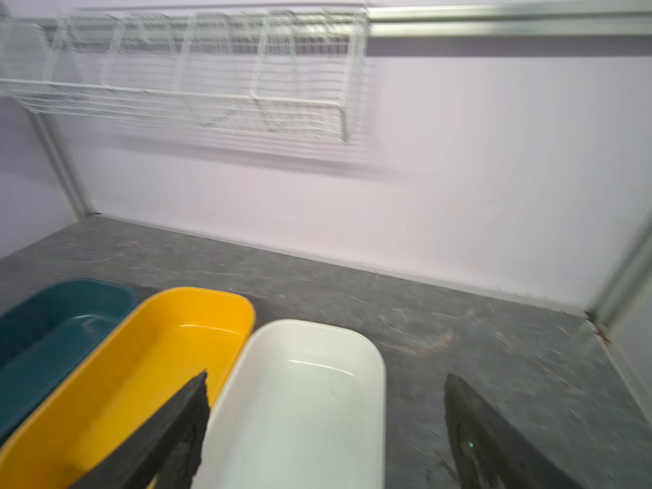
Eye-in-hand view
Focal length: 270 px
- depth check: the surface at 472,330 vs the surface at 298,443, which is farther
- the surface at 472,330
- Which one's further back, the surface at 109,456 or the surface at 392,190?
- the surface at 392,190
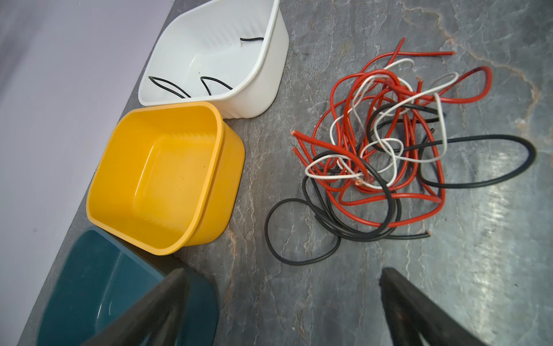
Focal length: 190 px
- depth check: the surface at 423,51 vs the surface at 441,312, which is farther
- the surface at 423,51
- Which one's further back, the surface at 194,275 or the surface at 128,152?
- the surface at 128,152
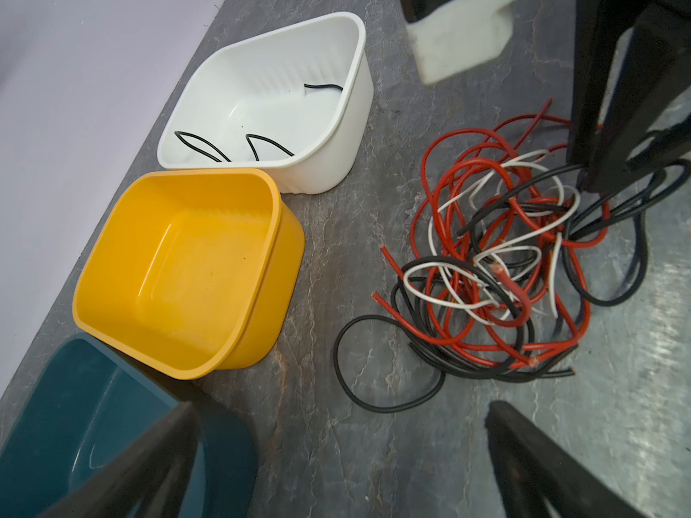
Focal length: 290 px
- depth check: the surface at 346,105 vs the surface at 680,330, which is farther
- the surface at 346,105
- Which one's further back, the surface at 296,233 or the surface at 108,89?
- the surface at 108,89
